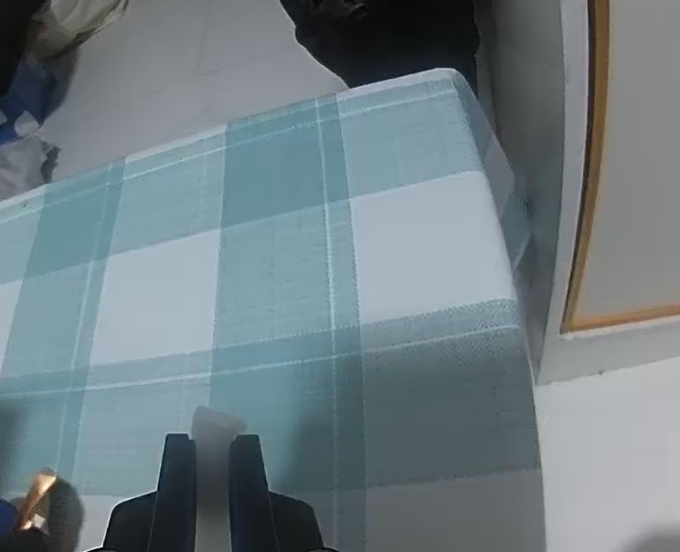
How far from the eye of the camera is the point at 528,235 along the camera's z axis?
0.49 m

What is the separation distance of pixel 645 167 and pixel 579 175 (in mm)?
53

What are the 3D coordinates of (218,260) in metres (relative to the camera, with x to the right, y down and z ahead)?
(-0.062, -0.008, 0.284)

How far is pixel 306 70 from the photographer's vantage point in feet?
3.45

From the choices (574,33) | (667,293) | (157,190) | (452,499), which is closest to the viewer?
(452,499)

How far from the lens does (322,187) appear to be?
29.0 centimetres

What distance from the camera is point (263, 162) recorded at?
1.021ft

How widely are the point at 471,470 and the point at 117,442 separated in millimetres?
161

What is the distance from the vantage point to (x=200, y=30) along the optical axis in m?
1.27

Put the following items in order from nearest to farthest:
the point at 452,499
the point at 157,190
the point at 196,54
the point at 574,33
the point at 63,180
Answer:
the point at 452,499 < the point at 574,33 < the point at 157,190 < the point at 63,180 < the point at 196,54

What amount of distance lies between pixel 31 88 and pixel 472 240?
1385 mm

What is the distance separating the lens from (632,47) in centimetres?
25.8

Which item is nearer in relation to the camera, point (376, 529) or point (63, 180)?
point (376, 529)

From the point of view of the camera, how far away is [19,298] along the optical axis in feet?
1.03

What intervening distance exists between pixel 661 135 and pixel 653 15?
0.308ft

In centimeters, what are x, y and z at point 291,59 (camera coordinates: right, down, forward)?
(-8.4, -43.8, 108.5)

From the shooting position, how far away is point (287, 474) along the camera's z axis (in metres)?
0.22

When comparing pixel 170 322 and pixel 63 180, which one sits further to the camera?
pixel 63 180

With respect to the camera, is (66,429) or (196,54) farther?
(196,54)

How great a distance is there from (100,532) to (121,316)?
0.12 m

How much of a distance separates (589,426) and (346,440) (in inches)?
19.42

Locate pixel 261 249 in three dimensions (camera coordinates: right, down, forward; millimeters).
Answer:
(-39, -13, 279)

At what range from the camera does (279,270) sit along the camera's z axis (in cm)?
27.1
